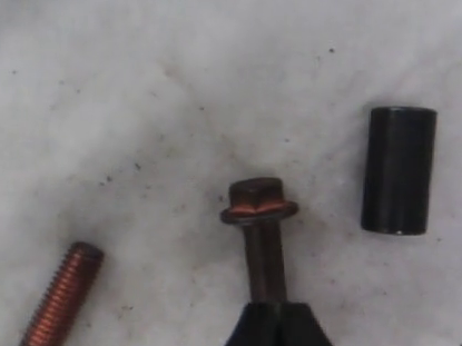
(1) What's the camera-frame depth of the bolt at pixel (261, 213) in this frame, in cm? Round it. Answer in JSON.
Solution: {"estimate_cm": 14}
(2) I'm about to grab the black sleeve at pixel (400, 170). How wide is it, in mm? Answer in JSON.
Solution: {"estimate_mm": 17}
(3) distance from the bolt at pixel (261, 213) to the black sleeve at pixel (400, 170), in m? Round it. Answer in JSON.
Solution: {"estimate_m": 0.04}
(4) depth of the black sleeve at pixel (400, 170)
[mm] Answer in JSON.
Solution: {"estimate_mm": 145}
